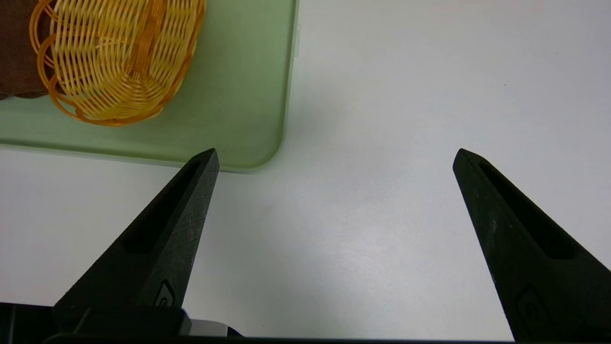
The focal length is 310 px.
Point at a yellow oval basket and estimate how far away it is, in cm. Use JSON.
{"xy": [119, 61], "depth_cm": 25.9}
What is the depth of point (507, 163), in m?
0.29
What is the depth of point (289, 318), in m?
0.29
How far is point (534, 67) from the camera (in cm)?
29.2
